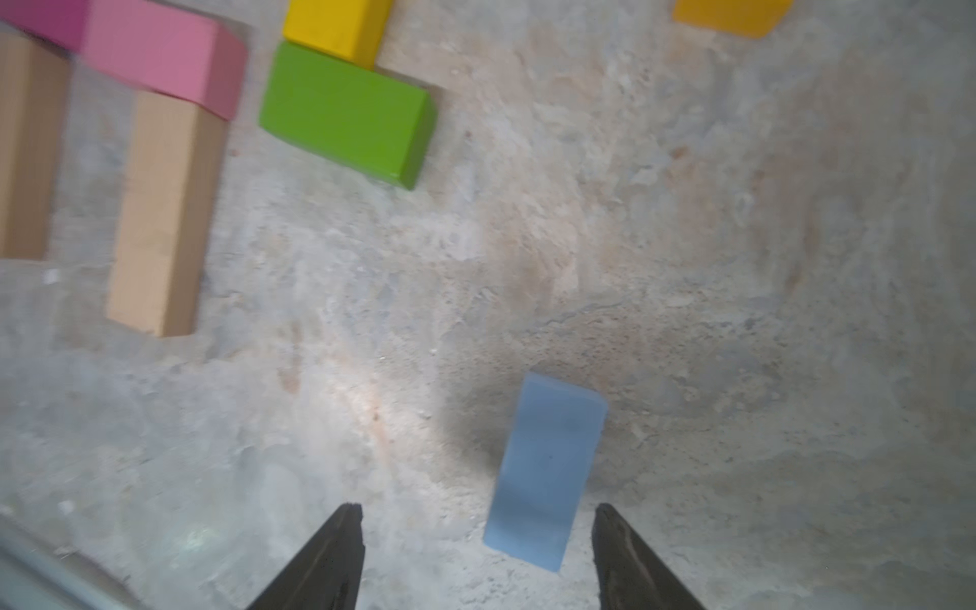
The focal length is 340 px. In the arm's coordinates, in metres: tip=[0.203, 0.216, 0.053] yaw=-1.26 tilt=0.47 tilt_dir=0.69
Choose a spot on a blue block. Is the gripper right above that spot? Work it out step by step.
Blue block: at (547, 469)
Spot straight below the gripper: (494, 454)
Gap right in the image ~ 0.020 m
Gap up in the image ~ 0.004 m
Image right, in the arm's axes = (cos(yaw), sin(yaw)) = (cos(-1.26), sin(-1.26)) = (0.306, -0.952)
Image up, in the arm's axes = (-sin(yaw), cos(yaw)) = (0.952, 0.306)
Move = gap right * image right + gap up * image up = 0.020 * (0.306, -0.952) + 0.004 * (0.952, 0.306) = (0.010, -0.018) m
New position = tip + move = (0.203, 0.216) + (0.010, -0.018) = (0.213, 0.198) m
Length of the move = sqrt(0.010**2 + (-0.018)**2) = 0.021 m
Lined up (within 0.02 m)? 0.021 >= 0.02, so no
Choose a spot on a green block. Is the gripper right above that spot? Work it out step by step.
Green block: at (342, 113)
Spot straight below the gripper: (494, 454)
Gap right in the image ~ -0.055 m
Gap up in the image ~ 0.121 m
Image right, in the arm's axes = (cos(yaw), sin(yaw)) = (cos(-1.26), sin(-1.26)) = (0.306, -0.952)
Image up, in the arm's axes = (-sin(yaw), cos(yaw)) = (0.952, 0.306)
Move = gap right * image right + gap up * image up = -0.055 * (0.306, -0.952) + 0.121 * (0.952, 0.306) = (0.098, 0.089) m
New position = tip + move = (0.203, 0.216) + (0.098, 0.089) = (0.301, 0.305) m
Length of the move = sqrt(0.098**2 + 0.089**2) = 0.132 m
Lined up (within 0.02 m)? 0.132 >= 0.02, so no
